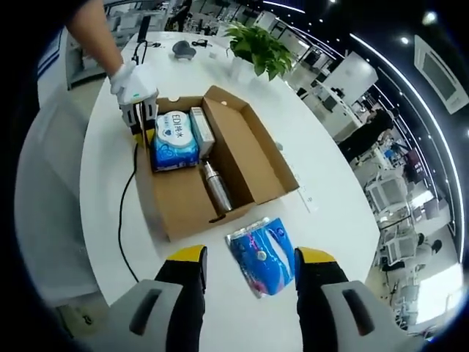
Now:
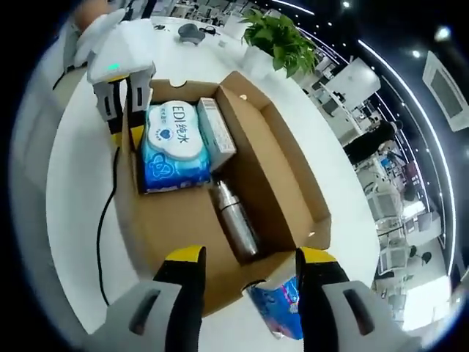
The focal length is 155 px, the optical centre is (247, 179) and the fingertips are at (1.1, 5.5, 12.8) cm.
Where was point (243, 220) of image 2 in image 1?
[221, 186]
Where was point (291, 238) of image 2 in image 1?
[250, 194]
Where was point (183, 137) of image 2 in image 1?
[179, 134]
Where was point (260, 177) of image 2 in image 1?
[229, 155]
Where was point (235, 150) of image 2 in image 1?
[214, 140]
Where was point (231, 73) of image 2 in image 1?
[211, 87]
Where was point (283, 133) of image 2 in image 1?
[257, 126]
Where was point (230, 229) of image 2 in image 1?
[213, 193]
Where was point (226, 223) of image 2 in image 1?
[210, 189]
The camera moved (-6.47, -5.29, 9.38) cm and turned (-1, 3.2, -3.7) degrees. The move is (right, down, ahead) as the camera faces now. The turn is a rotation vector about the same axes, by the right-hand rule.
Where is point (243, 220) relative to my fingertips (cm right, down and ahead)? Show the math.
Same point in image 1: (221, 186)
Lens distortion: small
Corrected for the turn = (221, 186) rotated by (1, -3.2, 3.7) degrees = (212, 181)
Parallax in y = 181 − 220 = -39 px
Pixels from centre = 181 − 179 = 2 px
Depth = (focal length × move down − pixels from centre × move ahead) / parallax = (155 × (-5.29) − 2 × 9.38) / (-39) = (-819.95 − 18.76) / (-39) = -838.71 / (-39) = 21.5 cm
Right of the camera = (x − centre x) × depth / focal length = (243 − 247) × 21.5 / 155 = -0.6 cm
Down from the camera = (y − centre y) × depth / focal length = (220 − 179) × 21.5 / 155 = 5.7 cm
Offset = (right, down, depth) − fingertips = (-0.6, 5.7, 21.5) − (1.1, 5.5, 12.8) = (-1.7, 0.2, 8.7) cm
Is that point where the fingertips would close? no
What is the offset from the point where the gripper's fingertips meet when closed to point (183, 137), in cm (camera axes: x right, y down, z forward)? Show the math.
Same point in image 1: (179, 134)
Lens distortion: too large to triangulate
Depth ≈ 18.1 cm
Right of the camera ≈ -8.1 cm
Down from the camera ≈ -5.4 cm
Offset = (right, down, depth) − fingertips = (-8.1, -5.4, 18.1) − (1.1, 5.5, 12.8) = (-9.2, -10.9, 5.3) cm
Is that point where the fingertips would close? no
